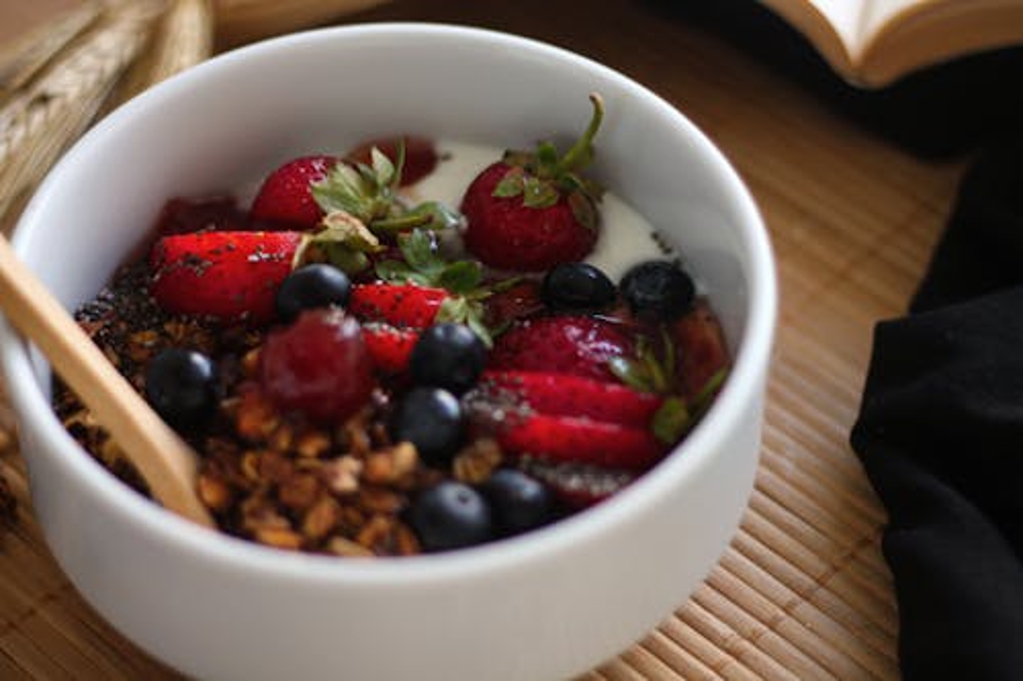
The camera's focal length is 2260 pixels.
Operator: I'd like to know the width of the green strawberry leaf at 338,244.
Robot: 1.2 cm
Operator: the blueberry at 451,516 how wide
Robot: 1.4 cm
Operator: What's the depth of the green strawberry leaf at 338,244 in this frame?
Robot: 43.5 cm
